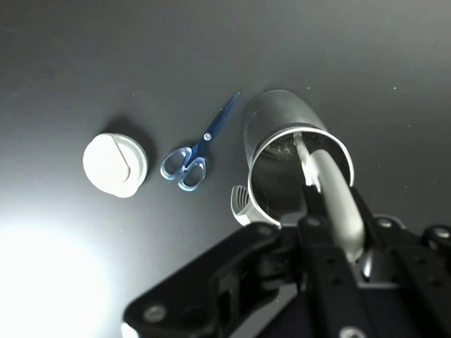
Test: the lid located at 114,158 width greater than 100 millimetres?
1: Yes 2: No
2
